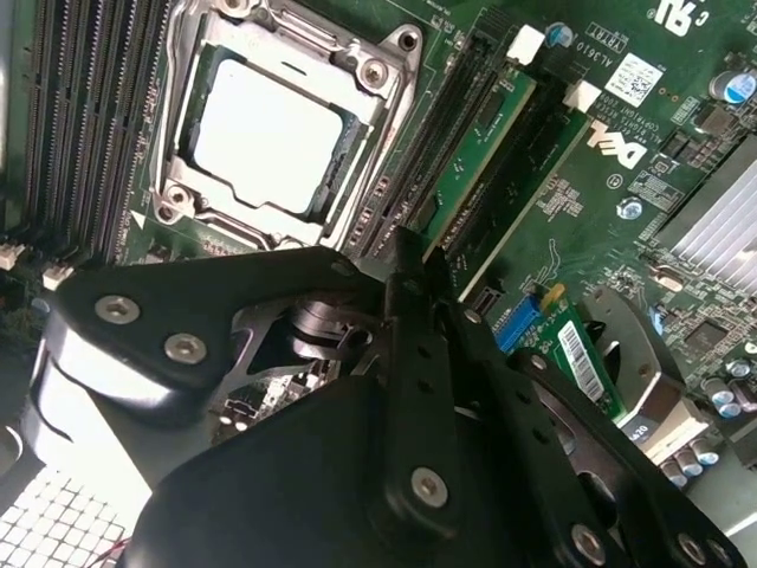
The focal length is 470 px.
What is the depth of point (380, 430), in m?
0.07
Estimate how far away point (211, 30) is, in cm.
14.2
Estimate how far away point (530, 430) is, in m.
0.09
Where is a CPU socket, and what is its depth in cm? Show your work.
Pixel: (282, 118)
Edge pixels: (162, 107), (390, 144)
Apparent size = √((390 - 162)² + (144 - 107)²) = 231 px
Real size ≈ 7.8 cm
Distance from the camera = focal length · real size / apparent size = 470 · 7.8 / 231 = 15.9 cm
